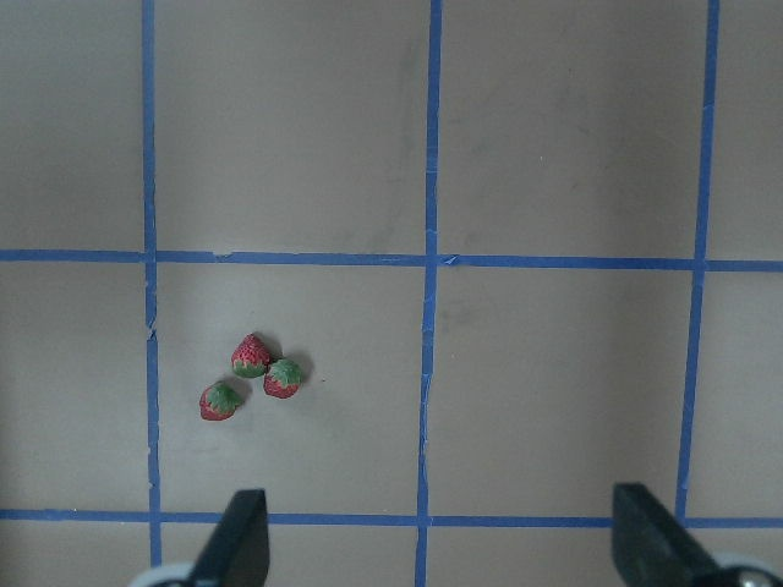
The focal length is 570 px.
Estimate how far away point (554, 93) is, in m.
0.484
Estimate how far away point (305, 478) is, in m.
0.514
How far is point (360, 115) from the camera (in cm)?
48.4
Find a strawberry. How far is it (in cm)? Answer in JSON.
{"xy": [251, 360], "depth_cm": 47.4}
